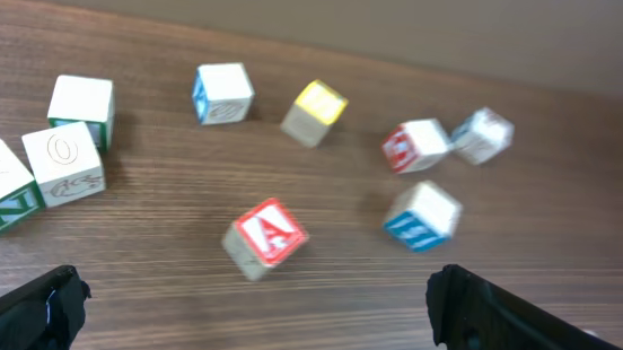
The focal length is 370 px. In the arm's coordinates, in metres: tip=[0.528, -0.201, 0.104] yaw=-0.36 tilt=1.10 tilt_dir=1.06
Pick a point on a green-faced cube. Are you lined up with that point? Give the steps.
Green-faced cube: pixel (64, 160)
Spot straight below the gripper: (195, 348)
Offset right in the picture ≈ -0.079 m
Offset up in the picture ≈ 0.077 m
Picture right, in the arm's axes = (cos(yaw), sin(yaw)) = (cos(-0.36), sin(-0.36)) = (0.936, -0.352)
Picture up, in the arm's axes = (-sin(yaw), cos(yaw)) = (0.352, 0.936)
Move = offset right · picture right + offset up · picture up = -0.079 · (0.936, -0.352) + 0.077 · (0.352, 0.936) = (-0.047, 0.100) m
Target = tip + move = (0.528, -0.201) + (-0.047, 0.100) = (0.481, -0.101) m
Distance to move = √((-0.047)² + 0.100²) = 0.110 m
Lined up (within 0.02 m)? 0.110 ≥ 0.02, so no
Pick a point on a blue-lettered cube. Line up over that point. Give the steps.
Blue-lettered cube: pixel (421, 221)
Spot straight below the gripper: (195, 348)
Offset right in the picture ≈ 0.131 m
Offset up in the picture ≈ 0.074 m
Picture right, in the arm's axes = (cos(yaw), sin(yaw)) = (cos(-0.36), sin(-0.36)) = (0.936, -0.352)
Picture up, in the arm's axes = (-sin(yaw), cos(yaw)) = (0.352, 0.936)
Move = offset right · picture right + offset up · picture up = 0.131 · (0.936, -0.352) + 0.074 · (0.352, 0.936) = (0.149, 0.023) m
Target = tip + move = (0.528, -0.201) + (0.149, 0.023) = (0.677, -0.178) m
Distance to move = √(0.149² + 0.023²) = 0.151 m
Lined up to begin with (within 0.02 m)? 0.151 ≥ 0.02, so no
